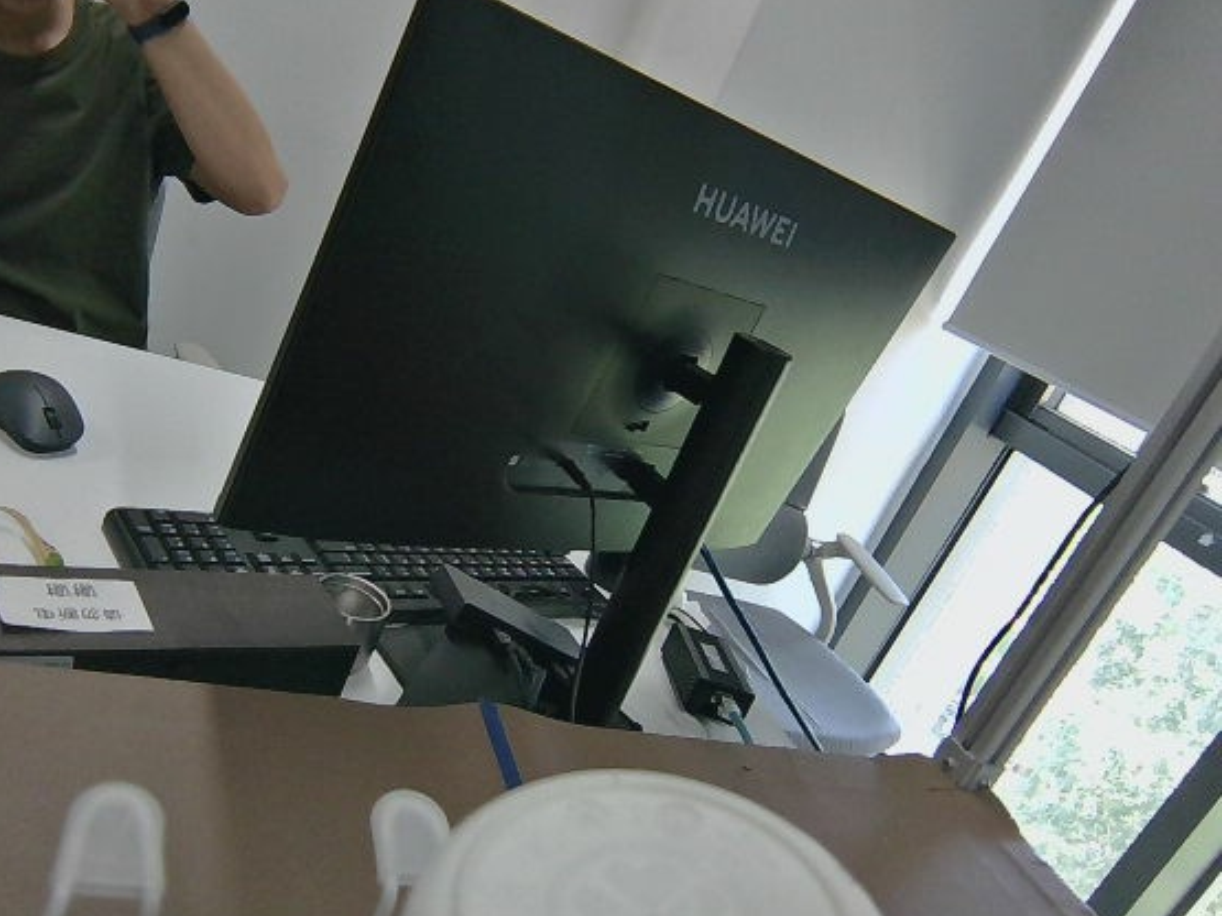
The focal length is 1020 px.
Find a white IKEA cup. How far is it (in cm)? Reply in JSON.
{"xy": [650, 892], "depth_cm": 13.8}
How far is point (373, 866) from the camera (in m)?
0.438
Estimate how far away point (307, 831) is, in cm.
44.1
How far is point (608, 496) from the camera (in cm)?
73.7
